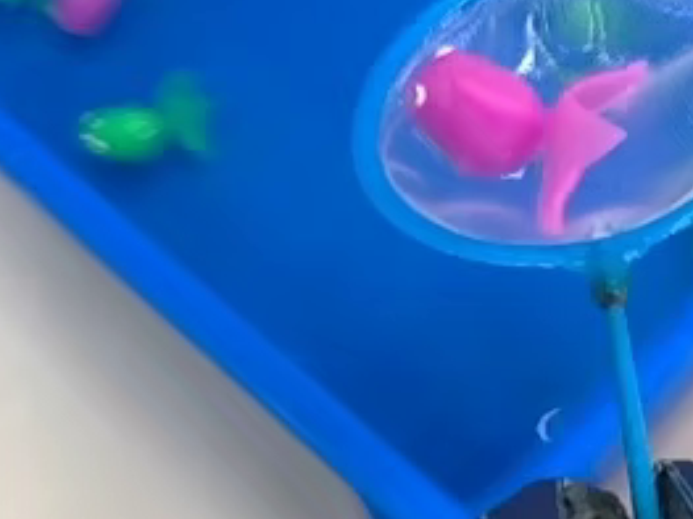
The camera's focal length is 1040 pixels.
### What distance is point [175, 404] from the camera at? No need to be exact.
Maybe 12 in.

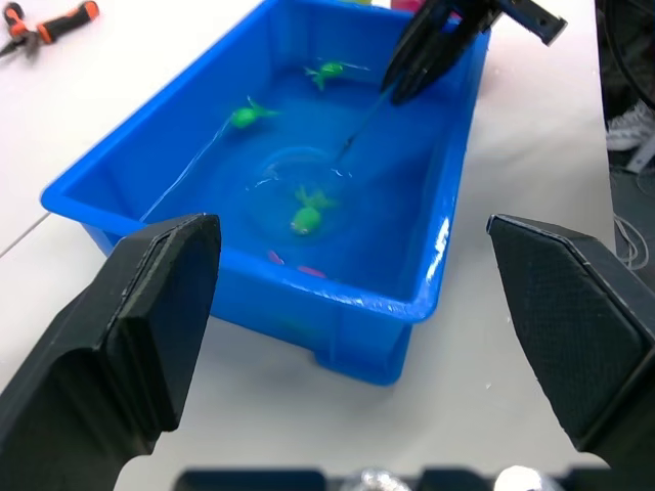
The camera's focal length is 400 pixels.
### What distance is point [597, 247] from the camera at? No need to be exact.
Maybe 3 in.

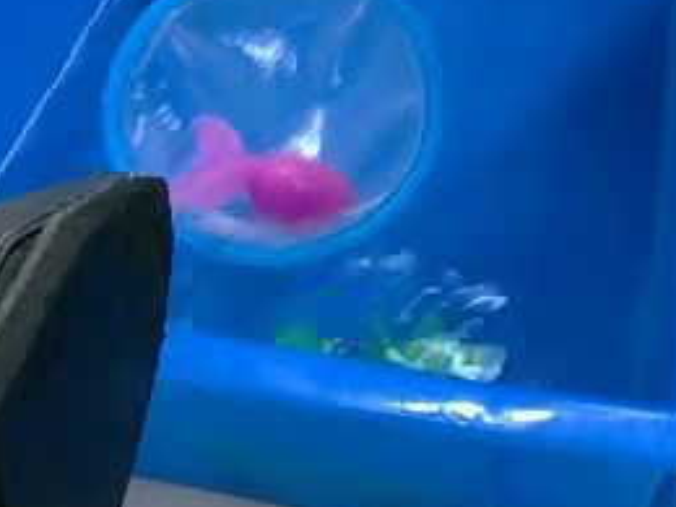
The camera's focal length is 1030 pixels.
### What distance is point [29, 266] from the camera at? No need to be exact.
Maybe 3 in.

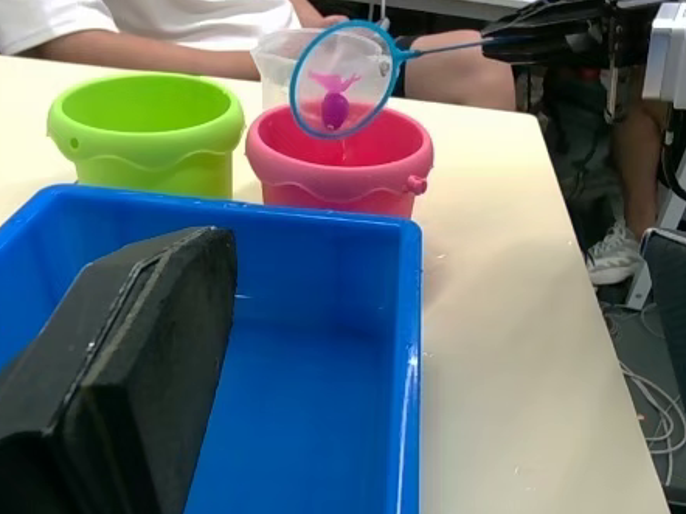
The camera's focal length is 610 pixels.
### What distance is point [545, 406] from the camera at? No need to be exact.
Maybe 12 in.

